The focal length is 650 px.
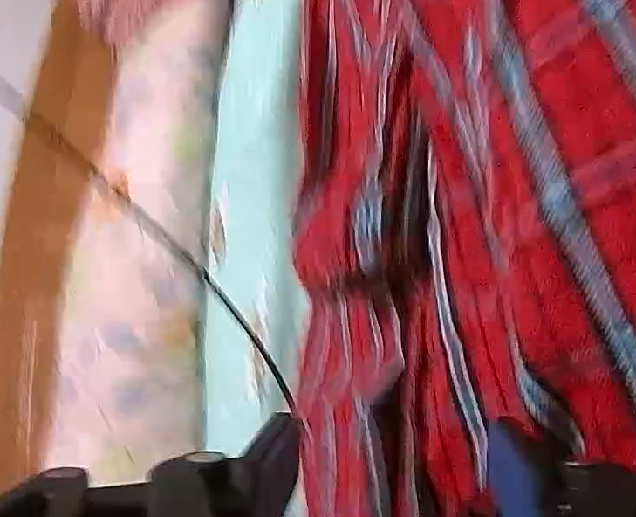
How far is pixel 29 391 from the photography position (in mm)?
1415

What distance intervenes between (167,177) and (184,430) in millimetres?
396

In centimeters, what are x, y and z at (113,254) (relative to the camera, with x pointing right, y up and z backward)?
(-33.0, 0.8, -101.3)

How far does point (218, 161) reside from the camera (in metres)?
0.984

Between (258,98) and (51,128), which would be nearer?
(258,98)

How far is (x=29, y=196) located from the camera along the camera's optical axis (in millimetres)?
1565

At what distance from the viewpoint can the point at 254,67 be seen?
764mm

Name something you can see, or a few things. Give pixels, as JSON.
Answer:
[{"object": "red plaid shirt", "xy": [615, 125]}]

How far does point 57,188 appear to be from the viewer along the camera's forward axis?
1.586 meters

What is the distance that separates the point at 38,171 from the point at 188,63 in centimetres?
69.3

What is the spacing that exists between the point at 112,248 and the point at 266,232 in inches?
19.95

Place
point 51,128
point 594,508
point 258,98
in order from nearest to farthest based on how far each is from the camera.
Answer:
point 594,508, point 258,98, point 51,128

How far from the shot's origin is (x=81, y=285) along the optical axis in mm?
1048

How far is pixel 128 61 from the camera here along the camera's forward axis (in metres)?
1.239

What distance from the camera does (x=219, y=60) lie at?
3.795 ft

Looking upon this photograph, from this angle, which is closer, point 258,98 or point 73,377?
point 258,98

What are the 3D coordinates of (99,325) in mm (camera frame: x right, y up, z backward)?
(-349, -103, -991)
